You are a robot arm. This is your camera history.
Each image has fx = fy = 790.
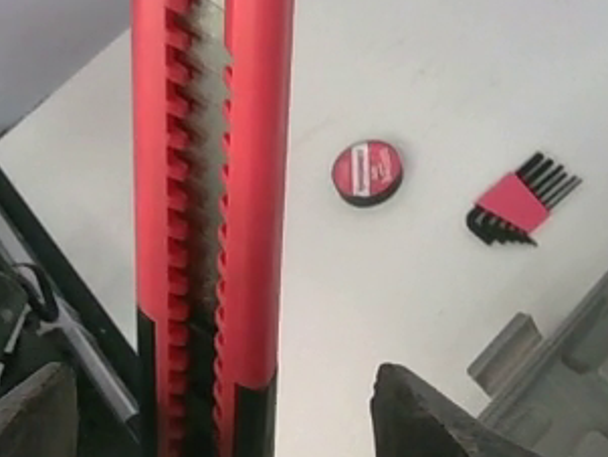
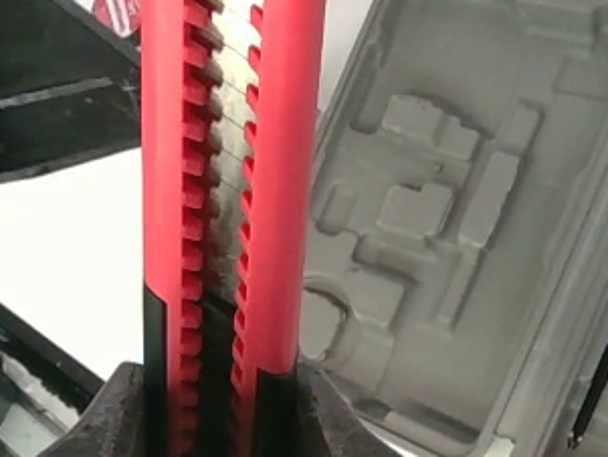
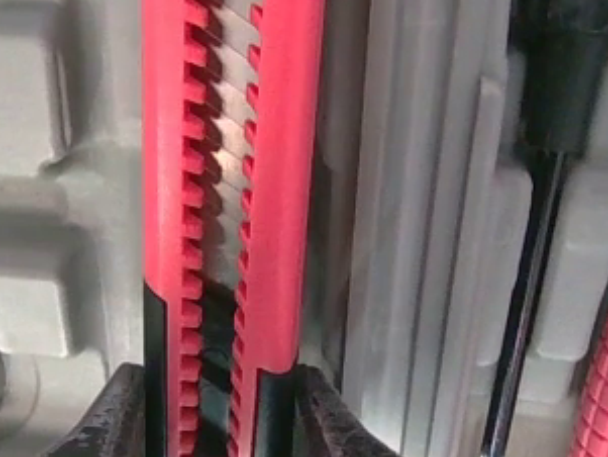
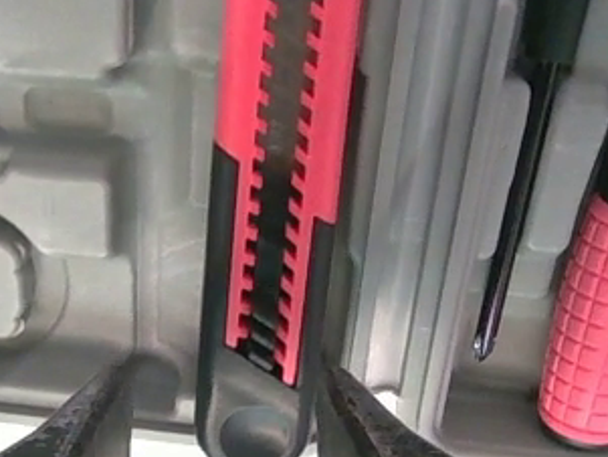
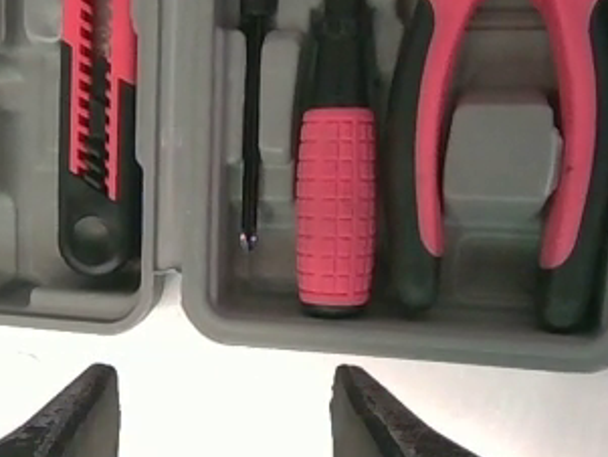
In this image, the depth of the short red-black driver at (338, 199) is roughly 21.4 centimetres.
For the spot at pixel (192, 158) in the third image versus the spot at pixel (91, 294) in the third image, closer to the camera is the spot at pixel (192, 158) in the third image.
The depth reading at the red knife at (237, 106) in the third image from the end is 11.1 centimetres.
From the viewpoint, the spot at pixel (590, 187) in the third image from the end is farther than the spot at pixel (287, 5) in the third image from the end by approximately 2.3 centimetres.
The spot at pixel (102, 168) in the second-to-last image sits 16.6 centimetres from the camera.
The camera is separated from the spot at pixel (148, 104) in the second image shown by 10.7 centimetres.
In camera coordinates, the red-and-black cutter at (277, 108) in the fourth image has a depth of 14.6 centimetres.
